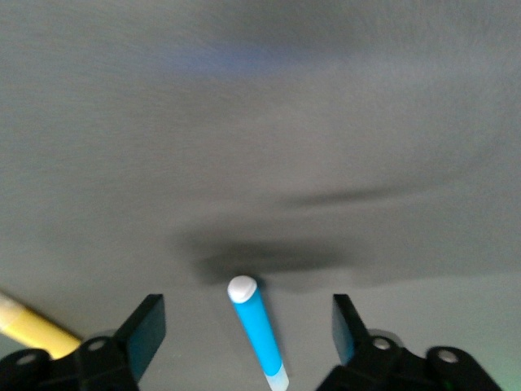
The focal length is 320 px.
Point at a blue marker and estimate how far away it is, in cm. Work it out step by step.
Position in the image: (256, 330)
Opposite edges: (248, 339), (272, 328)
Apparent size = √((272 − 248)² + (339 − 328)²) = 26 px
Actual size ≈ 1.5 cm
Depth = focal length × actual size ÷ apparent size = 320 × 1.5 ÷ 26 = 18.5 cm
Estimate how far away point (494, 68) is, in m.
0.10
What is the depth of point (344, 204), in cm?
13.4
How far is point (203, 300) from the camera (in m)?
0.18
